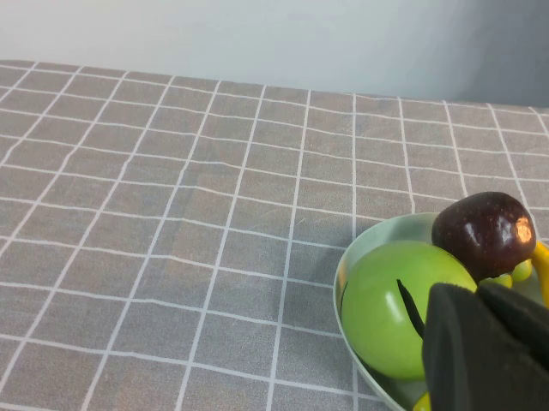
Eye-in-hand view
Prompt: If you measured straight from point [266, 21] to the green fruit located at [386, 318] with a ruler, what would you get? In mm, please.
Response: 419 millimeters.

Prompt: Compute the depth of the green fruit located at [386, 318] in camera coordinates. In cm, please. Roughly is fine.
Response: 29 centimeters.

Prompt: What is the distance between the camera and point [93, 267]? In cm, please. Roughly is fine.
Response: 36 centimeters.

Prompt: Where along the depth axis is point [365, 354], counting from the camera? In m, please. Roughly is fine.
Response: 0.30 meters.

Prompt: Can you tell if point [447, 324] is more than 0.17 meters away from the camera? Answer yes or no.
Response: No.

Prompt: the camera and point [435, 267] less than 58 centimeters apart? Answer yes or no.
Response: Yes.

